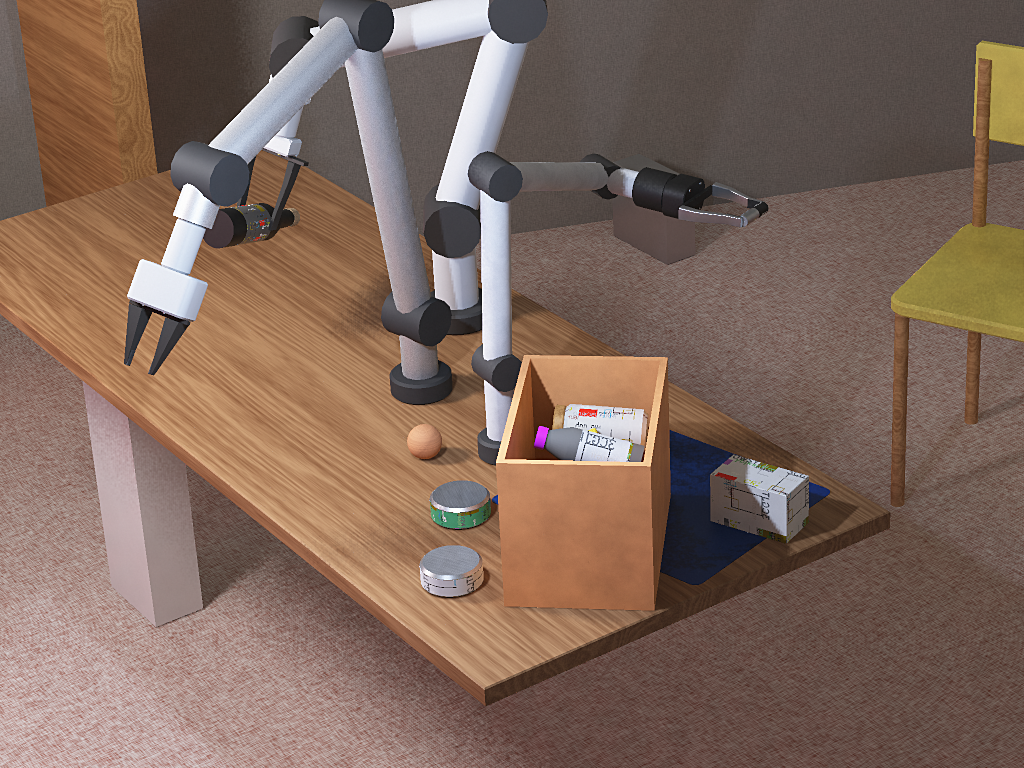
How far would I have to move to get from the can at pixel (460, 505) to the battery at pixel (754, 213) in a straight line in feet? Answer in a sentence.
The battery at pixel (754, 213) lies at a distance from the can at pixel (460, 505) of about 2.1 feet.
How far would I have to move to get from the box at pixel (759, 498) to the spot at (431, 348) in a straight line in feet? Answer in a sentence.
The spot at (431, 348) lies at a distance from the box at pixel (759, 498) of about 2.1 feet.
How far would I have to move to get from the bottle at pixel (586, 446) to the spot at (790, 509) in a straight line in feet? Answer in a sentence.
The spot at (790, 509) lies at a distance from the bottle at pixel (586, 446) of about 1.1 feet.
How far would I have to move to get from the spot at (396, 271) to the spot at (356, 151) in a straight line in feet? Answer in a sentence.
The spot at (356, 151) lies at a distance from the spot at (396, 271) of about 8.0 feet.
How far would I have to move to get from the spot at (19, 112) to the spot at (1023, 588) in a straight line in feet? Answer in a sentence.
The spot at (1023, 588) lies at a distance from the spot at (19, 112) of about 8.5 feet.
Give me the range from the camera to the can at pixel (460, 505). (Unit: feet) Answer in a sentence.
The can at pixel (460, 505) is at a depth of 11.9 feet.
From where this photo was taken, how far away is the box at pixel (759, 498) in feet? Tell me briefly.
The depth of the box at pixel (759, 498) is 11.7 feet.
how far away is the battery at pixel (754, 213) from the camera in this shot
(Unit: feet) Answer in a sentence.
In this image, the depth of the battery at pixel (754, 213) is roughly 12.7 feet.
